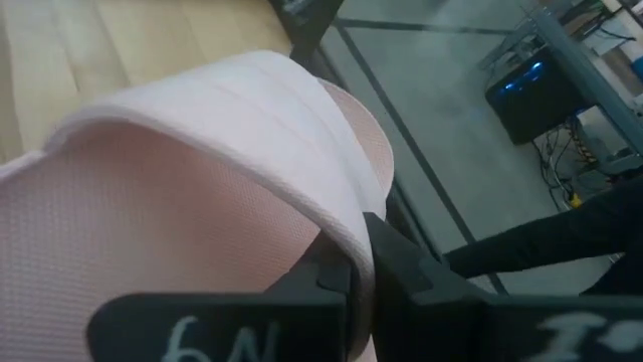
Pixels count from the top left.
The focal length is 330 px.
[request] Give the depth of the surface at (406, 18) relative to the camera. I need it in m.
[reply] roughly 2.39 m
[request] Give the depth of the surface at (561, 88) relative to the camera. I need it in m.
[reply] roughly 2.03 m
[request] Give the depth of the surface at (539, 121) relative to the camera. I need it in m.
[reply] roughly 2.15 m
